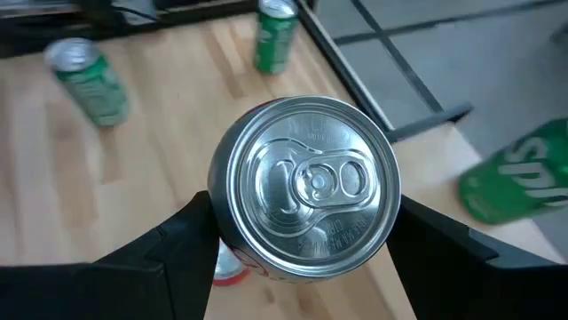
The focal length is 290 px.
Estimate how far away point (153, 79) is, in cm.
50.3
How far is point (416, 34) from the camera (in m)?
2.008
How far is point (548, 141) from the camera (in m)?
0.216
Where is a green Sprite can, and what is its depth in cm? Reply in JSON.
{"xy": [269, 65], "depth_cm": 51.6}
